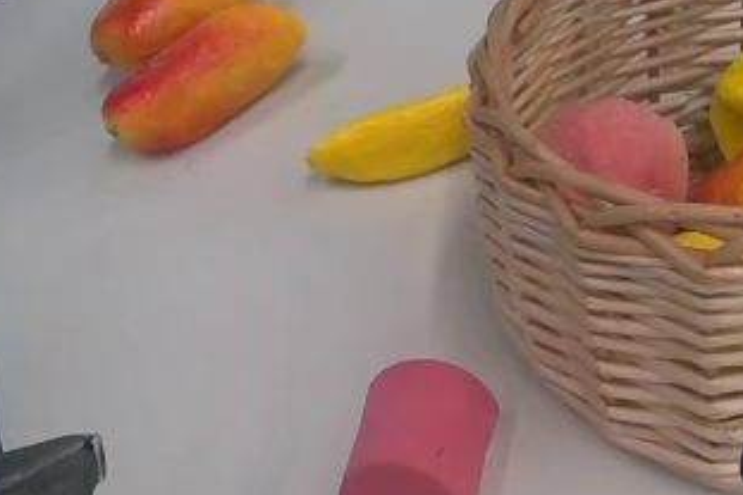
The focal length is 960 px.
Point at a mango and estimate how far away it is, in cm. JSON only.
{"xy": [235, 53], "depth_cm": 47.2}
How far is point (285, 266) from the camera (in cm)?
40.6
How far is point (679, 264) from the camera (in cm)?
23.4
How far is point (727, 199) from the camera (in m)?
0.31
